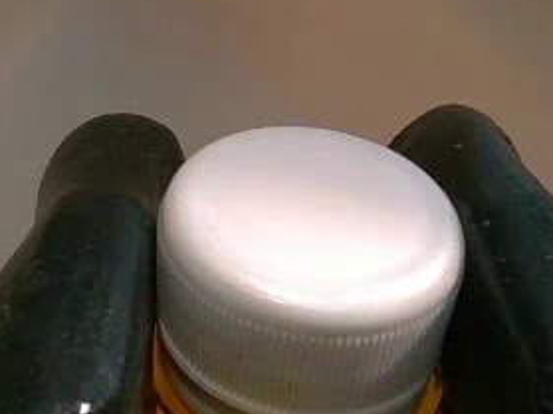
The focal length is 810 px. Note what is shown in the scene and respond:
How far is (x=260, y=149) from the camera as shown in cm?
7.8

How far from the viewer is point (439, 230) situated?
0.235ft

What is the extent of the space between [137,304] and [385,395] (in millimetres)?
22

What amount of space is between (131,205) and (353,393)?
25mm

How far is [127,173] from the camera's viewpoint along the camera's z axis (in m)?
0.077

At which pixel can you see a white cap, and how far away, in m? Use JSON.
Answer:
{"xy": [310, 260], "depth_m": 0.067}

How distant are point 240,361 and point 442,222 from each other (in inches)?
0.87

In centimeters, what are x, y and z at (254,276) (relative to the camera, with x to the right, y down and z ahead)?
(-0.2, 0.6, 6.5)

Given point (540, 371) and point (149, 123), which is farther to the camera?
point (149, 123)

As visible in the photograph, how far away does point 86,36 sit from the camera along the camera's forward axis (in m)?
0.209

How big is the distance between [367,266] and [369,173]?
0.041ft

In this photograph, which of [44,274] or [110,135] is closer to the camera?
[44,274]

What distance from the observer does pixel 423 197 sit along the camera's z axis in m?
0.075

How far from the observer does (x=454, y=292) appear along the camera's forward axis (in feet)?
0.230

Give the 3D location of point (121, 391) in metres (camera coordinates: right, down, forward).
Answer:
(-0.011, 0.013, 0.058)

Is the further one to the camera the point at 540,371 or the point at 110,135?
the point at 110,135

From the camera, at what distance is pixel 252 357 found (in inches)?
2.58

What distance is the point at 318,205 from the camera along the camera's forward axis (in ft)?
0.236
